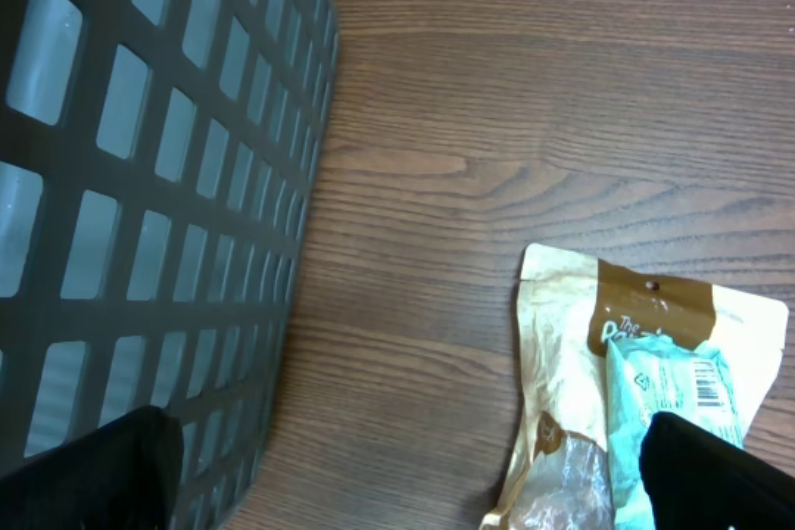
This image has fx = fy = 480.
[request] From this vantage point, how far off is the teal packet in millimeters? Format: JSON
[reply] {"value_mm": 246}
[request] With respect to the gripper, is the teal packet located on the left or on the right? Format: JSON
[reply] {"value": "right"}
